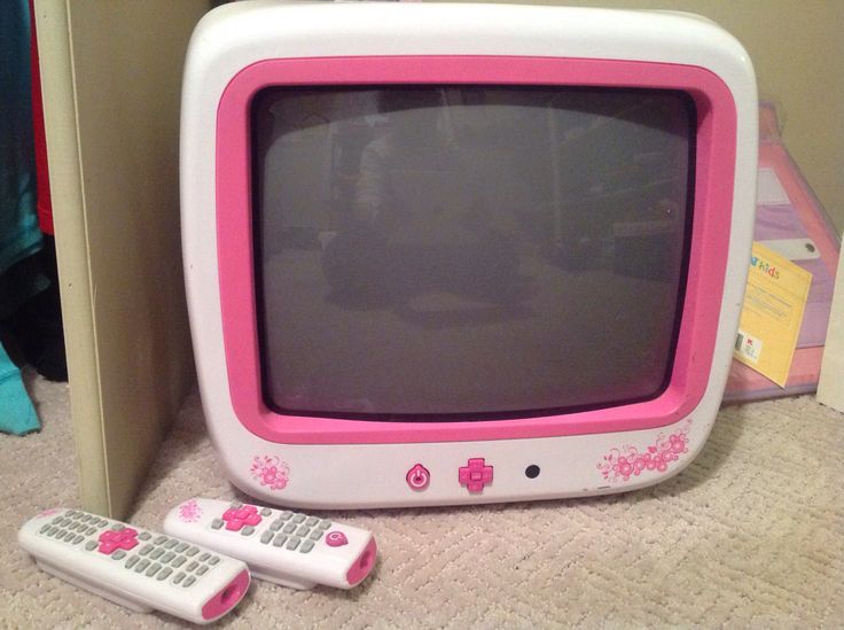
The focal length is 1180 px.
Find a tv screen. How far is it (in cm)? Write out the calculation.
Pixel: (468, 247)
Edge pixels: (255, 261), (688, 233)
Apparent size = √((688 − 255)² + (261 − 233)²) = 434 px
Actual size ≈ 26.3 cm
Distance from the camera = focal length × actual size ÷ apparent size = 1180 × 26.3 ÷ 434 = 71.5 cm
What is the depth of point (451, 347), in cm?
73.5
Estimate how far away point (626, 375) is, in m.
0.762
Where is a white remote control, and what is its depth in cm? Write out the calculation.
Pixel: (134, 565)
Edge pixels: (20, 533), (242, 595)
Apparent size = √((242 − 20)² + (595 − 533)²) = 230 px
Actual size ≈ 13.3 cm
Distance from the camera = focal length × actual size ÷ apparent size = 1180 × 13.3 ÷ 230 = 68.2 cm
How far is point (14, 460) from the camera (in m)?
0.822
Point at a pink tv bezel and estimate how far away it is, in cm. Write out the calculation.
Pixel: (499, 75)
Edge pixels: (219, 254), (728, 222)
Apparent size = √((728 − 219)² + (254 − 222)²) = 510 px
Actual size ≈ 30.6 cm
Distance from the camera = focal length × actual size ÷ apparent size = 1180 × 30.6 ÷ 510 = 70.8 cm
